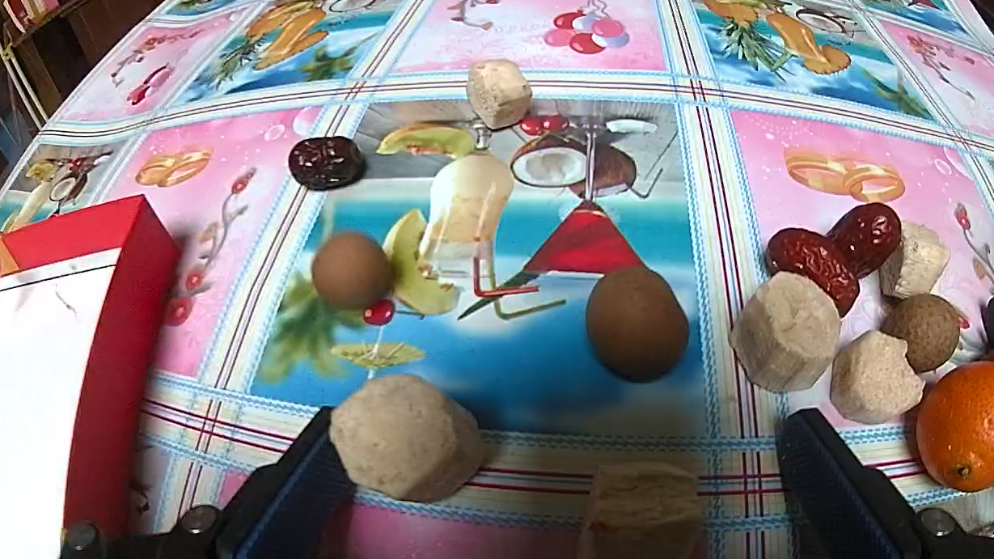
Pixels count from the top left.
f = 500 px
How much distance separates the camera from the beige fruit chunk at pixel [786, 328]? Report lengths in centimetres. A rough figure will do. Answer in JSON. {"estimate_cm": 11}
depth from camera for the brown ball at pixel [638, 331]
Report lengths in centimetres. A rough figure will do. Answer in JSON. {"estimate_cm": 11}
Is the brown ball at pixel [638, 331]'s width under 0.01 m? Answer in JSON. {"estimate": false}
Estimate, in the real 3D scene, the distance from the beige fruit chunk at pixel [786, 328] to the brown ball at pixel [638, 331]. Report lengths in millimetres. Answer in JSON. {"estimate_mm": 36}
